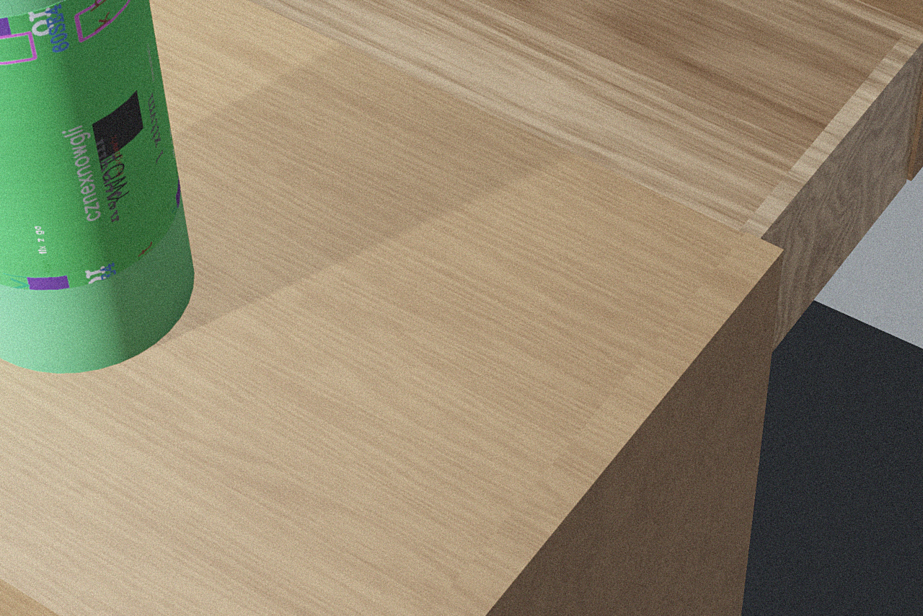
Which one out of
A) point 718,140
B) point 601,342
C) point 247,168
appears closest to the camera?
point 601,342

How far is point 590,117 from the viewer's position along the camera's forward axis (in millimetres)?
973

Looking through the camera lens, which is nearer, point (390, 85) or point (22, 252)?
point (22, 252)

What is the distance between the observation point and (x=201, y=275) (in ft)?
2.513

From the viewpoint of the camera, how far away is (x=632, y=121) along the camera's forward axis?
3.186ft

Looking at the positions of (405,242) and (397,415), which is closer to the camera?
(397,415)

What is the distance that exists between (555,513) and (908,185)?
1.977m

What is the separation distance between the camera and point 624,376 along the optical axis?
2.406ft

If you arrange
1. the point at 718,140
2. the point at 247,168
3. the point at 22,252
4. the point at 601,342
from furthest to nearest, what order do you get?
the point at 718,140 → the point at 247,168 → the point at 601,342 → the point at 22,252

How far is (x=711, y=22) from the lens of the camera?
943 mm

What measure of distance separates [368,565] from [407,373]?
0.074 metres

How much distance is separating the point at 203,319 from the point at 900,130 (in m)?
0.306

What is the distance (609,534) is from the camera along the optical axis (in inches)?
29.17

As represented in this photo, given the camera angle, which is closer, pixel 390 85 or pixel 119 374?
pixel 119 374

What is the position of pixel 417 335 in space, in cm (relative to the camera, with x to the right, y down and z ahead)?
(-1.4, 0.9, 74.7)

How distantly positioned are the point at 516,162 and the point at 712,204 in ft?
0.540

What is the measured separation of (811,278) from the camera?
89.3 centimetres

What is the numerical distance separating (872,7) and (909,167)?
78mm

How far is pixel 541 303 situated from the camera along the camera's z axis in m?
0.754

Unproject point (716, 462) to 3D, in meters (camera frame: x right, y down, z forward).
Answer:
(0.088, 0.054, 0.807)

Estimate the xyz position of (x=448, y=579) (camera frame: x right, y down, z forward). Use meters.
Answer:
(-0.004, 0.080, 0.684)

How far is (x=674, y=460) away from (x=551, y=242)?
8.2cm

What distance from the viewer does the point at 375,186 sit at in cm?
79.0
